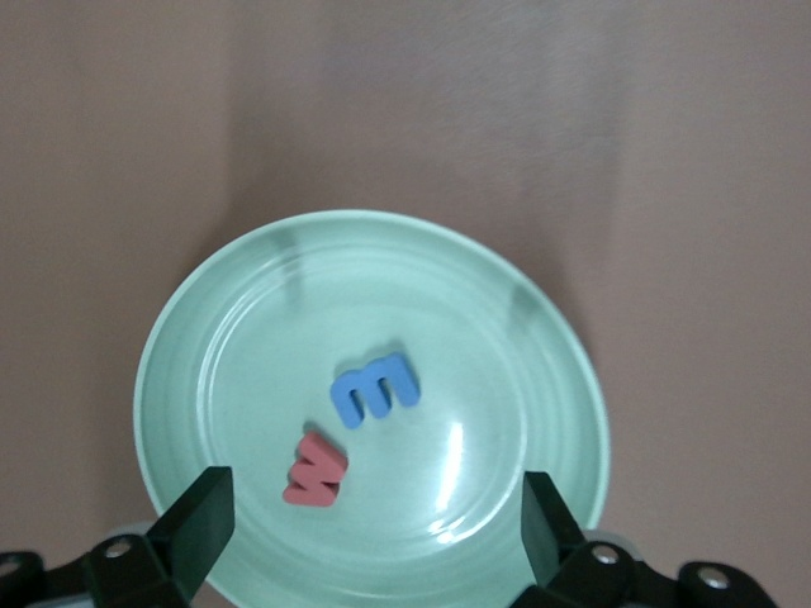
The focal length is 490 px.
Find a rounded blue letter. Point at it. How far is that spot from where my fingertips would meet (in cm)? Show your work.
Where the fingertips would meet: pixel (378, 495), depth ≈ 16.4 cm
Rounded blue letter: pixel (375, 390), depth ≈ 21.4 cm
Ahead = object depth - fingertip depth = 21.4 - 16.4 = 5.0 cm
Right of the fingertips ≈ -0.4 cm
Down from the fingertips ≈ -2.7 cm
Straight-line distance = sqrt(ahead^2 + right^2 + down^2) = sqrt(5.0^2 + (-0.4)^2 + (-2.7)^2) = 5.7 cm
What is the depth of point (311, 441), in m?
0.22
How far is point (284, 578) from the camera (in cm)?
23.8
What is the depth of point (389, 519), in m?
0.23
